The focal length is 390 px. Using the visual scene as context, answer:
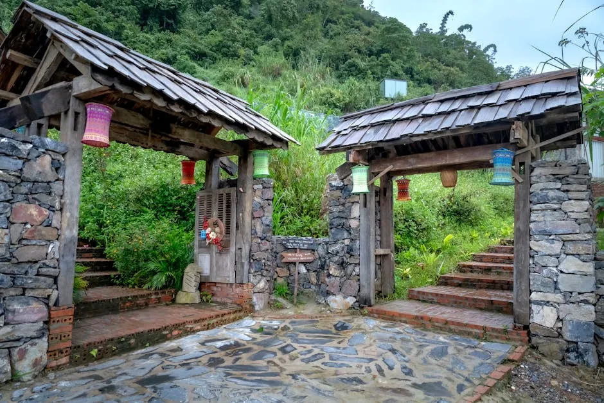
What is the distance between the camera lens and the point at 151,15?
22266mm

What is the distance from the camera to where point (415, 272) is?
904 centimetres

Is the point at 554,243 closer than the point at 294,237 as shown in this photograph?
Yes

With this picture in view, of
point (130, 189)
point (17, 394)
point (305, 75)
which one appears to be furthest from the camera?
point (305, 75)

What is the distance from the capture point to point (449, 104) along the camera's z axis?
254 inches

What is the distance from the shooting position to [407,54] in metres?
27.5

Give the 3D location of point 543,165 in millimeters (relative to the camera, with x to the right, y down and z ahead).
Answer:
(3380, -503, 5480)

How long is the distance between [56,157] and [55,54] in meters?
1.62

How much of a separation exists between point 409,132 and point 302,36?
21.1 meters

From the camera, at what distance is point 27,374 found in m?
4.00

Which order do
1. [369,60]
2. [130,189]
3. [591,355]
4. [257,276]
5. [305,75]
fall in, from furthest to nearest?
1. [369,60]
2. [305,75]
3. [130,189]
4. [257,276]
5. [591,355]

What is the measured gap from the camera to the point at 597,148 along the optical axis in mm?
16141

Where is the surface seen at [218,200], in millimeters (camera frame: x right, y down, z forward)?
(-1571, -12, 7406)

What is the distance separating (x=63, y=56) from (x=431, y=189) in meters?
11.4

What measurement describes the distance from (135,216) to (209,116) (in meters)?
4.68

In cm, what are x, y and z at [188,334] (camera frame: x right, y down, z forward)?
(-168, 197, 582)

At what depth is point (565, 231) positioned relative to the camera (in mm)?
5246

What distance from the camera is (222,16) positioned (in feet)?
79.7

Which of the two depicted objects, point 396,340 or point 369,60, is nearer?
point 396,340

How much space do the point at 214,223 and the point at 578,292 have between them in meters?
5.73

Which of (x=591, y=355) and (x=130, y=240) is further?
(x=130, y=240)

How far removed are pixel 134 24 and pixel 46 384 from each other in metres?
20.8

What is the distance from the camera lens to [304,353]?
5.05 metres
